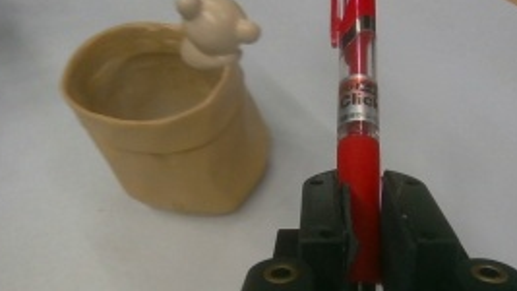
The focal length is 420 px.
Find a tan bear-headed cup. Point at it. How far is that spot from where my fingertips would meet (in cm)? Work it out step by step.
Where the fingertips would meet: pixel (352, 210), depth ≈ 11.2 cm
Tan bear-headed cup: pixel (169, 171), depth ≈ 19.2 cm
Ahead = object depth - fingertip depth = 19.2 - 11.2 = 8.0 cm
Right of the fingertips ≈ -7.7 cm
Down from the fingertips ≈ -1.3 cm
Straight-line distance = √(ahead² + right² + down²) = √(8.0² + (-7.7)² + (-1.3)²) = 11.2 cm
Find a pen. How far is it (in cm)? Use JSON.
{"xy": [363, 115], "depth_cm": 9.8}
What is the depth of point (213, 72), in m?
0.19
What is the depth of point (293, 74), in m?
0.29
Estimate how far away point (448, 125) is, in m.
0.27
